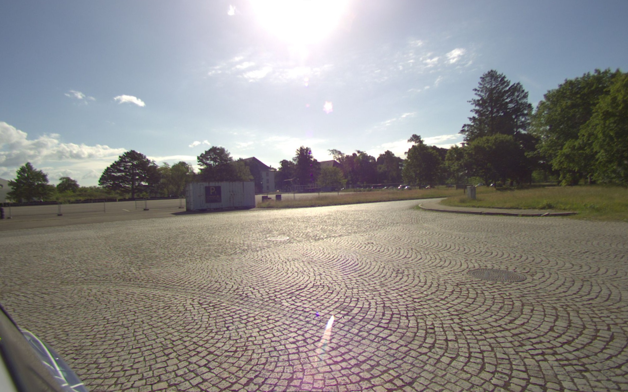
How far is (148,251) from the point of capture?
9091mm

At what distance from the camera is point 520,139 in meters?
79.0

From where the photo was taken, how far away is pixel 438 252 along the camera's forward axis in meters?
7.49

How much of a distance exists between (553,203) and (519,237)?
8799 mm

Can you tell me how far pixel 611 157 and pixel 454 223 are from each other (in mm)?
21520

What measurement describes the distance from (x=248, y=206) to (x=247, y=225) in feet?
54.7

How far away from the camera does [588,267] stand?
5.62 metres

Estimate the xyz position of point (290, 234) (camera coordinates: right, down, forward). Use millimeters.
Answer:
(-647, 1354, 11637)

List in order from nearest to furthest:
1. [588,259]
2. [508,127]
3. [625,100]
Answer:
[588,259]
[625,100]
[508,127]

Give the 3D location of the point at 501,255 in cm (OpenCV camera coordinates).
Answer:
(410, 125, 694)

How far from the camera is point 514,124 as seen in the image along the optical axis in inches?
3071

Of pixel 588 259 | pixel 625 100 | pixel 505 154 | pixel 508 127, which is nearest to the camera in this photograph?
pixel 588 259

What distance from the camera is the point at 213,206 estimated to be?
29.8 meters

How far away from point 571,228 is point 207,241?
37.4ft

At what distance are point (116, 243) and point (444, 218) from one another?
1388 centimetres

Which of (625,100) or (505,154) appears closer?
(625,100)

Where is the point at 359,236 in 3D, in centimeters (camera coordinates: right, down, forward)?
(160, 127, 1035)

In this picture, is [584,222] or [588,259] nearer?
[588,259]

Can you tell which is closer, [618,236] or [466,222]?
[618,236]

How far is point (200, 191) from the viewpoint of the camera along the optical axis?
29208 millimetres

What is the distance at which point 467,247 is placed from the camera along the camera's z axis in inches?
312

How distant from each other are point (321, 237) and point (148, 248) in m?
5.25

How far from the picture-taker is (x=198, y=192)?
29.1 metres
